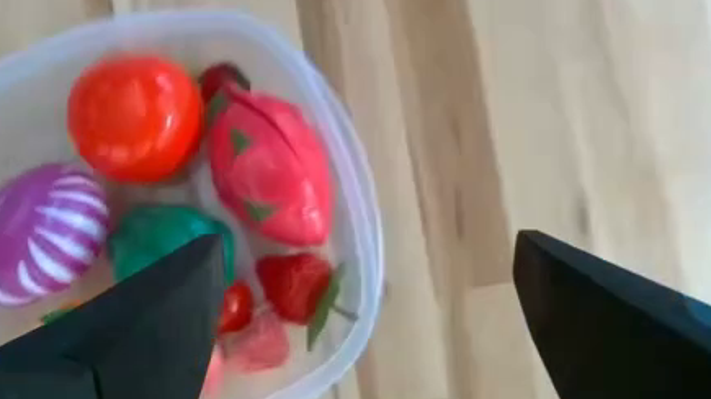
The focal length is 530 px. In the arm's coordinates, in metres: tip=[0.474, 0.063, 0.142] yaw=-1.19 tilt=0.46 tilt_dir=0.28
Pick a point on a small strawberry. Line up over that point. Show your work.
Small strawberry: pixel (299, 277)
Spot straight below the gripper: (332, 233)
Offset right in the picture ≈ -0.015 m
Offset up in the picture ≈ -0.017 m
Picture right, in the arm's axes = (cos(yaw), sin(yaw)) = (cos(-1.19), sin(-1.19)) = (0.372, -0.928)
Picture up, in the arm's axes = (-sin(yaw), cos(yaw)) = (0.928, 0.372)
Move = offset right * picture right + offset up * picture up = -0.015 * (0.372, -0.928) + (-0.017) * (0.928, 0.372) = (-0.021, 0.008) m
New position = tip + move = (0.474, 0.063) + (-0.021, 0.008) = (0.453, 0.071) m
Length of the move = sqrt((-0.021)^2 + 0.008^2) = 0.022 m
Lined up before moving (within 0.02 m)? 0.022 >= 0.02, so no
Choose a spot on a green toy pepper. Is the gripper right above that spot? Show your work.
Green toy pepper: pixel (157, 228)
Spot straight below the gripper: (332, 233)
Offset right in the picture ≈ -0.070 m
Offset up in the picture ≈ 0.003 m
Picture right, in the arm's axes = (cos(yaw), sin(yaw)) = (cos(-1.19), sin(-1.19)) = (0.372, -0.928)
Picture up, in the arm's axes = (-sin(yaw), cos(yaw)) = (0.928, 0.372)
Move = offset right * picture right + offset up * picture up = -0.070 * (0.372, -0.928) + 0.003 * (0.928, 0.372) = (-0.023, 0.066) m
New position = tip + move = (0.474, 0.063) + (-0.023, 0.066) = (0.451, 0.129) m
Length of the move = sqrt((-0.023)^2 + 0.066^2) = 0.070 m
Lined up (within 0.02 m)? 0.070 >= 0.02, so no
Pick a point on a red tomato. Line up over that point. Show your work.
Red tomato: pixel (136, 103)
Spot straight below the gripper: (332, 233)
Offset right in the picture ≈ -0.076 m
Offset up in the picture ≈ 0.049 m
Picture right, in the arm's axes = (cos(yaw), sin(yaw)) = (cos(-1.19), sin(-1.19)) = (0.372, -0.928)
Picture up, in the arm's axes = (-sin(yaw), cos(yaw)) = (0.928, 0.372)
Move = offset right * picture right + offset up * picture up = -0.076 * (0.372, -0.928) + 0.049 * (0.928, 0.372) = (0.017, 0.089) m
New position = tip + move = (0.474, 0.063) + (0.017, 0.089) = (0.491, 0.152) m
Length of the move = sqrt(0.017^2 + 0.089^2) = 0.091 m
Lined up before moving (within 0.02 m)? 0.091 >= 0.02, so no
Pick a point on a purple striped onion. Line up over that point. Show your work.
Purple striped onion: pixel (38, 229)
Spot straight below the gripper: (332, 233)
Offset right in the picture ≈ -0.109 m
Offset up in the picture ≈ 0.002 m
Picture right, in the arm's axes = (cos(yaw), sin(yaw)) = (cos(-1.19), sin(-1.19)) = (0.372, -0.928)
Picture up, in the arm's axes = (-sin(yaw), cos(yaw)) = (0.928, 0.372)
Move = offset right * picture right + offset up * picture up = -0.109 * (0.372, -0.928) + 0.002 * (0.928, 0.372) = (-0.039, 0.102) m
New position = tip + move = (0.474, 0.063) + (-0.039, 0.102) = (0.435, 0.165) m
Length of the move = sqrt((-0.039)^2 + 0.102^2) = 0.109 m
Lined up before moving (within 0.02 m)? 0.109 >= 0.02, so no
